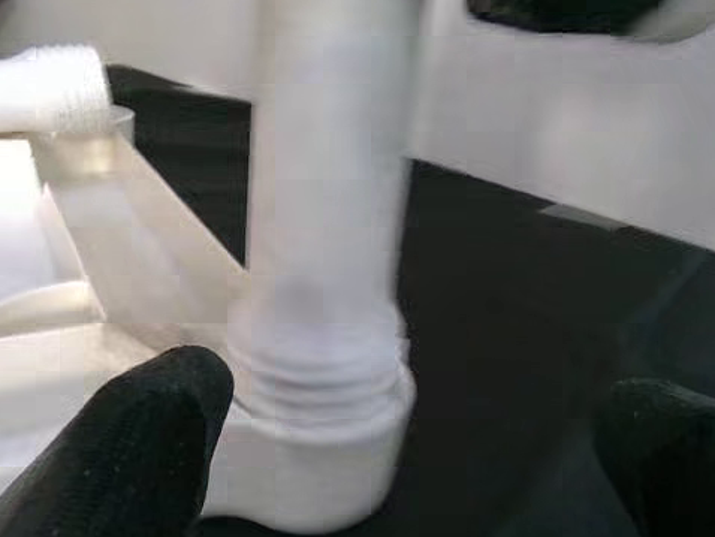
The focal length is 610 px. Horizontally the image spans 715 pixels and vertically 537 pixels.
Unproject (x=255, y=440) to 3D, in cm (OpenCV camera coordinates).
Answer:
(-2.5, 4.3, 14.9)

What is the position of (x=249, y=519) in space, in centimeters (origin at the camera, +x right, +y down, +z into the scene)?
(-3.0, 6.9, 16.3)

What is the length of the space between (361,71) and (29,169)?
0.256m

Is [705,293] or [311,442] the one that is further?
[705,293]

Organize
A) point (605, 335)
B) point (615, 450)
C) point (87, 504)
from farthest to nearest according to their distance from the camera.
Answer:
1. point (605, 335)
2. point (615, 450)
3. point (87, 504)

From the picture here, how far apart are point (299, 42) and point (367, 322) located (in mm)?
64

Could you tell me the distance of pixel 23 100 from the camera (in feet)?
1.070

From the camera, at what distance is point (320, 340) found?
14.4 cm

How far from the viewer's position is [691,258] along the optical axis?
40.1cm

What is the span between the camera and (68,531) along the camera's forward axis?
57 millimetres

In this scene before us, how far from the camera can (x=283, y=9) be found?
125mm

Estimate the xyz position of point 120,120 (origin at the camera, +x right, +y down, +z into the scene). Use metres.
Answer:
(-0.135, -0.083, 0.353)

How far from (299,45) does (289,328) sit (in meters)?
0.062

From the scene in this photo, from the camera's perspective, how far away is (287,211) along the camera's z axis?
13.6 centimetres

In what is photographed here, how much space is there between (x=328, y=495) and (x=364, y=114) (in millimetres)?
97

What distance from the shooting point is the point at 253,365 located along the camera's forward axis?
0.480ft

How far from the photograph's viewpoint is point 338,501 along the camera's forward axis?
0.160 m

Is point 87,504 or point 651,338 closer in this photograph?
point 87,504

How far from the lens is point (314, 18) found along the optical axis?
0.123 meters

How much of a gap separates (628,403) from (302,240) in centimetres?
7.6

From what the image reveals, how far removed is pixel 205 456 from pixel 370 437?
0.073 m

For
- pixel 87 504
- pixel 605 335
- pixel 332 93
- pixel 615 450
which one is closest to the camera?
pixel 87 504

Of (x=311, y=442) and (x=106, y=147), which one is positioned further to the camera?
(x=106, y=147)
